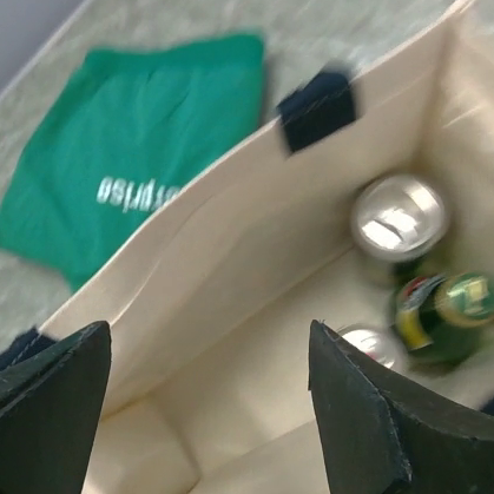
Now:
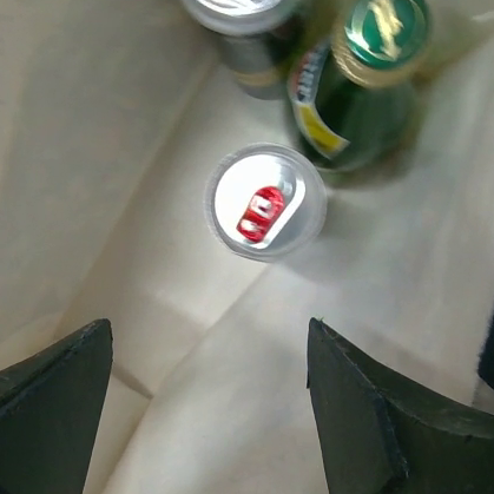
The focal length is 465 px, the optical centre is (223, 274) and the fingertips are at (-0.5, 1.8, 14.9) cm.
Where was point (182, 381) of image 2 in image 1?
[234, 470]
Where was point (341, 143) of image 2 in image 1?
[423, 343]
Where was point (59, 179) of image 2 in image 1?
[222, 288]
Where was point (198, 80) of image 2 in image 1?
[329, 257]
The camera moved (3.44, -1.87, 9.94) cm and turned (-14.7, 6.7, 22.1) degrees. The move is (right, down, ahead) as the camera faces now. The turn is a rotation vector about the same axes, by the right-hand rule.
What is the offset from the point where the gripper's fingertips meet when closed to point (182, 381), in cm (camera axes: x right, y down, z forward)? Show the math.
In image 1: (234, 470)
Lens distortion: small
With the camera's turn undone = (234, 470) rotated by (14.7, -6.7, -22.1) degrees = (228, 336)
Shift in x = 228 - 182 = 46 px
Pixels from centre = 228 - 223 = 5 px
Depth = (focal length * move right - pixels from centre * move ahead) / shift = (465 * 3.44 - 5 * 9.94) / 46 = (1599.6 - 49.7) / 46 = 1549.9 / 46 = 33.7 cm
Right of the camera = (x - centre x) * depth / focal length = (182 - 223) * 33.7 / 465 = -3.0 cm
Down from the camera = (y - centre y) * depth / focal length = (381 - 274) * 33.7 / 465 = 7.8 cm
From the fingertips = (right, down, depth) - fingertips = (-3.0, 7.8, 33.7) - (-0.5, 1.8, 14.9) = (-2.5, 6.0, 18.8) cm
Is that point where the fingertips would close? no
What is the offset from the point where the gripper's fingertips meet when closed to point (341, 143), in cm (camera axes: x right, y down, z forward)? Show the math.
In image 1: (423, 343)
Lens distortion: small
With the camera's turn undone = (423, 343) rotated by (14.7, -6.7, -22.1) degrees = (353, 157)
Shift in y = 157 - 143 = 14 px
Pixels from centre = 157 - 274 = -117 px
Depth = (focal length * move down - pixels from centre * move ahead) / shift = (465 * (-1.87) - (-117) * 9.94) / 14 = (-869.55 - (-1162.98)) / 14 = 293.43 / 14 = 21.0 cm
Right of the camera = (x - centre x) * depth / focal length = (341 - 223) * 21.0 / 465 = 5.3 cm
Down from the camera = (y - centre y) * depth / focal length = (143 - 274) * 21.0 / 465 = -5.9 cm
From the fingertips = (right, down, depth) - fingertips = (5.3, -5.9, 21.0) - (-0.5, 1.8, 14.9) = (5.8, -7.7, 6.1) cm
Is that point where the fingertips would close? no
